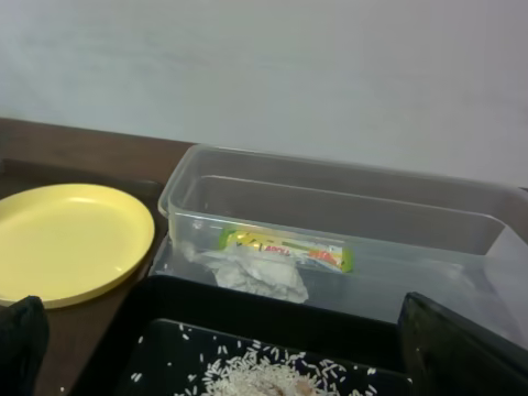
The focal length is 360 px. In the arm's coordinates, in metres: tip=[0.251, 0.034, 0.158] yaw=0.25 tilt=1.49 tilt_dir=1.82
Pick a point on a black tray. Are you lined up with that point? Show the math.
Black tray: at (164, 319)
Where the gripper would land, going straight down: below the picture
Error right in the picture ≈ -0.036 m
Error up in the picture ≈ 0.142 m
Picture right, in the arm's axes = (cos(yaw), sin(yaw)) = (cos(0.25), sin(0.25)) = (0.969, 0.247)
Picture up, in the arm's axes = (-sin(yaw), cos(yaw)) = (-0.247, 0.969)
Move = error right × picture right + error up × picture up = -0.036 × (0.969, 0.247) + 0.142 × (-0.247, 0.969) = (-0.070, 0.129) m
Goal = tip + move = (0.251, 0.034) + (-0.070, 0.129) = (0.181, 0.163) m
Distance to move = √((-0.070)² + 0.129²) = 0.147 m
Lined up (within 0.02 m)? 0.147 ≥ 0.02, so no
